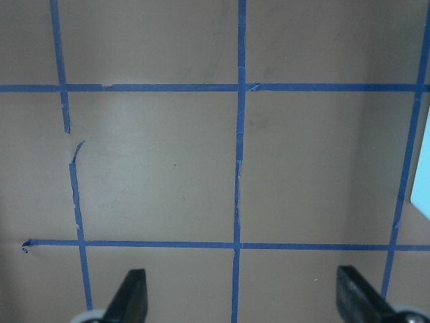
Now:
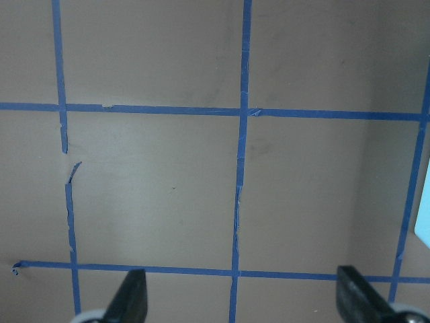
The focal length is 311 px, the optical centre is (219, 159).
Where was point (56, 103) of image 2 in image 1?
[57, 84]
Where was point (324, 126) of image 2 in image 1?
[321, 99]
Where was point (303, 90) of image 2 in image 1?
[299, 64]
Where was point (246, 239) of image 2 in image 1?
[247, 212]
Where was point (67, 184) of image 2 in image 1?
[71, 164]
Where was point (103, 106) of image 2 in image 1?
[103, 86]
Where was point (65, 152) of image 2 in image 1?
[68, 132]
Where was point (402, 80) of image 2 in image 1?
[398, 51]
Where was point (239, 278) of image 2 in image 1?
[241, 250]
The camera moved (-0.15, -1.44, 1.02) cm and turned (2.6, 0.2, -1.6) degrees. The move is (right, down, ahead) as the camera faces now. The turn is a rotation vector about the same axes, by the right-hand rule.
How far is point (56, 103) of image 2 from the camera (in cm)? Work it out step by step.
In image 1: (57, 84)
Lens distortion: small
Corrected for the turn = (57, 84) rotated by (-2.6, -0.2, 1.6) degrees = (59, 94)
Shift in y = 94 - 103 = -9 px, too small to triangulate
Depth ≈ 42.3 cm
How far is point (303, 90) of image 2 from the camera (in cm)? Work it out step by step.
In image 1: (299, 64)
Lens distortion: small
Corrected for the turn = (299, 64) rotated by (-2.6, -0.2, 1.6) degrees = (299, 82)
Shift in y = 82 - 90 = -8 px, too small to triangulate
Depth ≈ 40.9 cm
